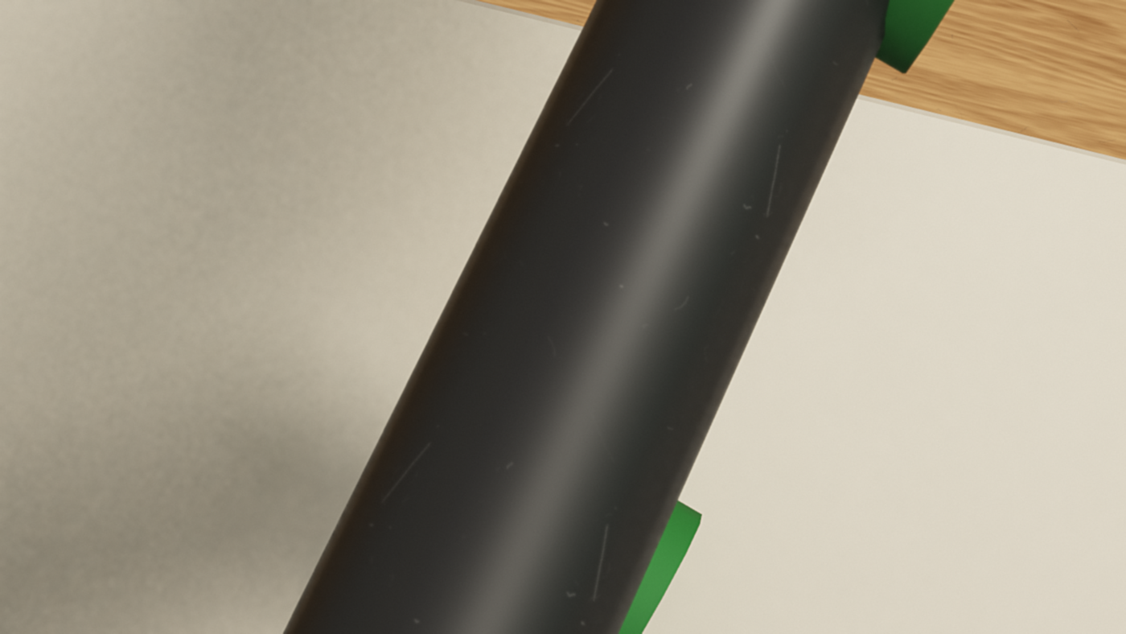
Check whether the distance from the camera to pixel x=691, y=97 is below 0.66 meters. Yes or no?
yes
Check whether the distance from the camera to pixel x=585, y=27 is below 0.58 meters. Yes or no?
yes
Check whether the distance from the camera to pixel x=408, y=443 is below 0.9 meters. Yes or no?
yes
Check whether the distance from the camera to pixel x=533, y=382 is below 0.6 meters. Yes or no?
yes
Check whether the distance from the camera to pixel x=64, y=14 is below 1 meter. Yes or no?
yes
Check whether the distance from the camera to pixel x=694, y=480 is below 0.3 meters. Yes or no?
no
